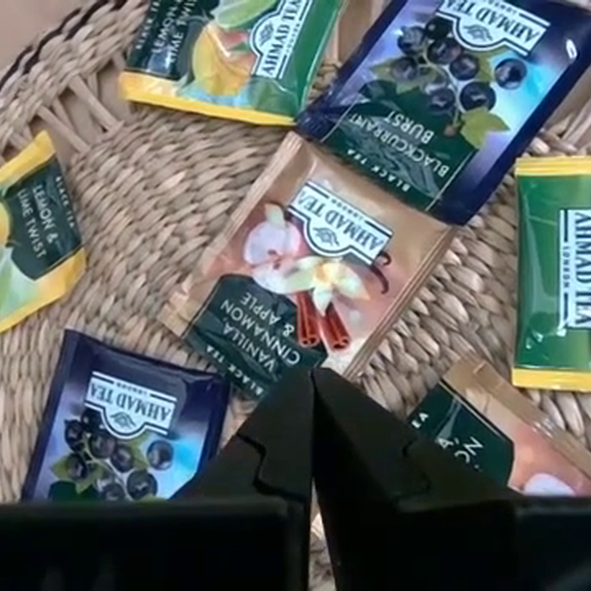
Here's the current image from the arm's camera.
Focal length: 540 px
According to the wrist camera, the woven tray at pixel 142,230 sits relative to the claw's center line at 0.012 meters up.
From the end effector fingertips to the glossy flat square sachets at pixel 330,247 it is 0.063 meters.
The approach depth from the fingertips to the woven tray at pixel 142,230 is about 0.087 meters.
